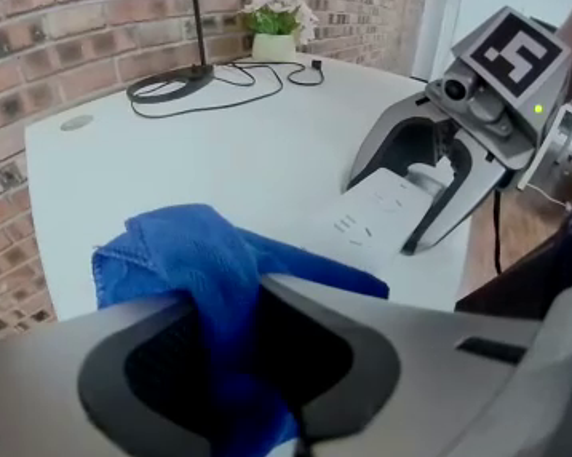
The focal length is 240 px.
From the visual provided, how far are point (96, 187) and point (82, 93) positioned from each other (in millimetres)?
308

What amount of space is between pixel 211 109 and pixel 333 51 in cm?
96.0

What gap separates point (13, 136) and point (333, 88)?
0.637 meters

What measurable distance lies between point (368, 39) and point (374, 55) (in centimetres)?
22.5

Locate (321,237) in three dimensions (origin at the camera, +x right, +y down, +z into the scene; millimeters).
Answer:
(24, 6, 165)

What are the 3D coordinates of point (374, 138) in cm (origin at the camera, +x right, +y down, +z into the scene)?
(8.4, -7.8, 21.1)

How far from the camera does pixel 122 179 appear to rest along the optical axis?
20.7cm

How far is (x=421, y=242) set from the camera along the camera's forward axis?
0.612ft

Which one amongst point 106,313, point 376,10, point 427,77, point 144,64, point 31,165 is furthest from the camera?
point 427,77

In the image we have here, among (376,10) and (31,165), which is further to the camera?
(376,10)

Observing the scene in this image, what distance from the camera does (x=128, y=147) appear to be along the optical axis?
0.243 metres

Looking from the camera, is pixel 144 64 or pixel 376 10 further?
pixel 376 10

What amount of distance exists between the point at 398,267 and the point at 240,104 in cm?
32.3

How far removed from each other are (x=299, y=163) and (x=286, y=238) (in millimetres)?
104

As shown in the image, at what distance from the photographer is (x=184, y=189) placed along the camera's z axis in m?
0.213

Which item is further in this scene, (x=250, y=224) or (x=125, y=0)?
(x=125, y=0)

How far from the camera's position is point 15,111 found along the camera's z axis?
8.56 inches

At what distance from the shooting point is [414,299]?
17.0 centimetres

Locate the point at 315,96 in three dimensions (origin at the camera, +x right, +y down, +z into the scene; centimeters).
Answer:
(6.2, -23.4, 39.9)

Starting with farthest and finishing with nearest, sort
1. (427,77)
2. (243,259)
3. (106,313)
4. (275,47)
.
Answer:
(427,77) → (275,47) → (243,259) → (106,313)

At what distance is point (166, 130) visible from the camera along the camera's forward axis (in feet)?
0.917

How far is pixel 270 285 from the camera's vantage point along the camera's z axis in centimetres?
10.0

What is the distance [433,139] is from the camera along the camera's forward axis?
21.0cm
